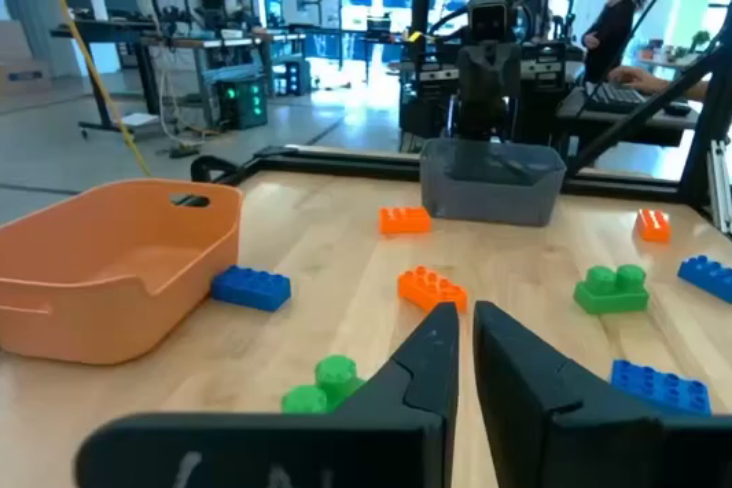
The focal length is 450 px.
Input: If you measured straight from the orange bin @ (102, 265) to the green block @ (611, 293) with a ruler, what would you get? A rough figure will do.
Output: 496 millimetres
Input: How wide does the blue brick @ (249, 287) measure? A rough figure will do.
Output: 33 millimetres
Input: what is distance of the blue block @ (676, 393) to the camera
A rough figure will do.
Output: 306 millimetres
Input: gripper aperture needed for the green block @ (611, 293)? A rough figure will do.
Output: 41 millimetres
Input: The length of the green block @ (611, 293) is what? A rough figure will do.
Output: 65 millimetres
